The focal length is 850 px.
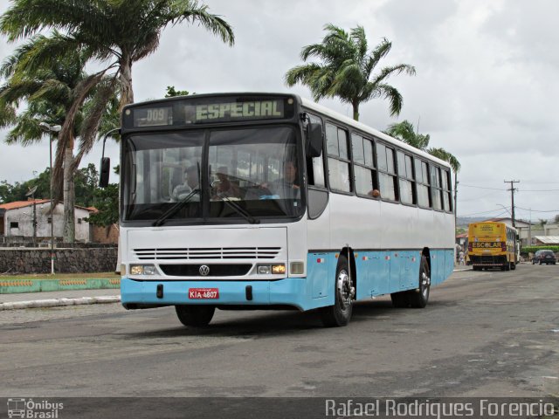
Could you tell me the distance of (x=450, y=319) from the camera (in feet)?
48.7

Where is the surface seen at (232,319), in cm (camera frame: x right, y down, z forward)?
(-84, 198, 1517)

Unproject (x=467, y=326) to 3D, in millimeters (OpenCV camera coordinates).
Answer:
(3005, 1862, 13539)

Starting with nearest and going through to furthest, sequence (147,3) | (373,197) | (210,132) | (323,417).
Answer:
1. (323,417)
2. (210,132)
3. (373,197)
4. (147,3)

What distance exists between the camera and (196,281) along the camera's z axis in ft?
38.1

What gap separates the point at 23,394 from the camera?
7035 mm

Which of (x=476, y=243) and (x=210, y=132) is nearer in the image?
(x=210, y=132)

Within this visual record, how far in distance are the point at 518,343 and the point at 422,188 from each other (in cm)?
814

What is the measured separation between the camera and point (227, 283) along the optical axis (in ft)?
37.7

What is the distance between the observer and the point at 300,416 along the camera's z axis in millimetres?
6219

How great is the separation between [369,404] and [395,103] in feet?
112

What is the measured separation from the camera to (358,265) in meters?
14.1

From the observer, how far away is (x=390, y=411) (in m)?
6.45

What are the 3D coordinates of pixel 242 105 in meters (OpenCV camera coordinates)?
(-0.53, -1.48, 12.01)

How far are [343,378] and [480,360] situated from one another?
2.14 metres

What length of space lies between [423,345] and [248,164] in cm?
337

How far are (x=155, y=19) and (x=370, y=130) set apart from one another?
15.8 m

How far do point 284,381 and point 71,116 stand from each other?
76.2ft

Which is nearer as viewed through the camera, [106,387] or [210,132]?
[106,387]

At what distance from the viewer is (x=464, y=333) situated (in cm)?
1238

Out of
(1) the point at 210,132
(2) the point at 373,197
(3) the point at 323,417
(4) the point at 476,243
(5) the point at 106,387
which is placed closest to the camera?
(3) the point at 323,417

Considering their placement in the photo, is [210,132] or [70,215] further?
[70,215]

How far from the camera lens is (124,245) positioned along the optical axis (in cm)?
1214
